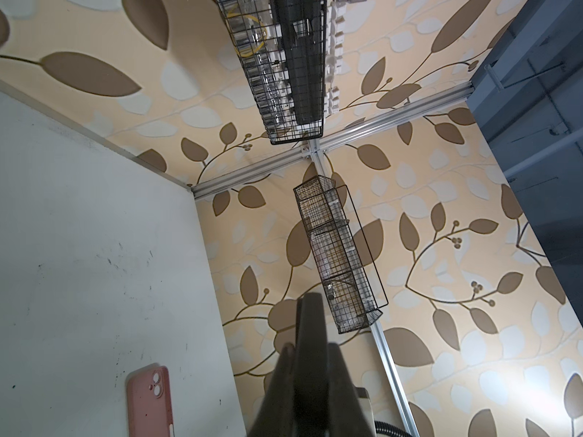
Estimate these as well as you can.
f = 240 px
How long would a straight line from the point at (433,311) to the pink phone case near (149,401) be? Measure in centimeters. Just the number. 68.2
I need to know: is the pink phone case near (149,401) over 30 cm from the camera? yes
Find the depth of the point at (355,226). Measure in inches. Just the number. 29.3
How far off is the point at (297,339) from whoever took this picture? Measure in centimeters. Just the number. 8.7
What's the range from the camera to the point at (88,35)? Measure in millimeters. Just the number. 358
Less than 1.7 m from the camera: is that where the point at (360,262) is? yes
